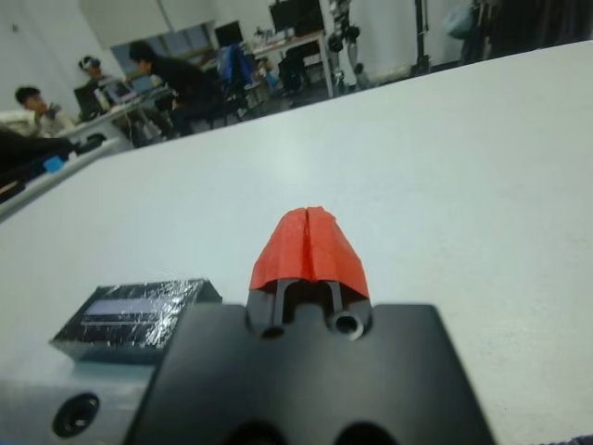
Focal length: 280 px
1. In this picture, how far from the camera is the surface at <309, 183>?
0.334 m
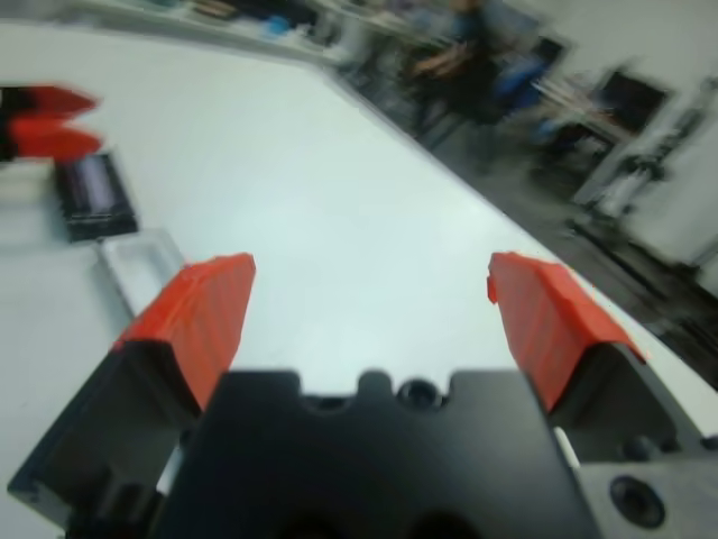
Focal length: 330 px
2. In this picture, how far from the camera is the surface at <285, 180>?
0.443 m
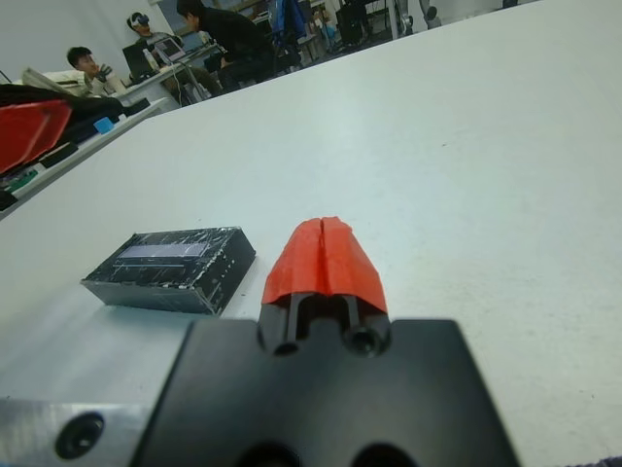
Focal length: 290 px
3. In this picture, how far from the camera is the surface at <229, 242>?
0.185 m
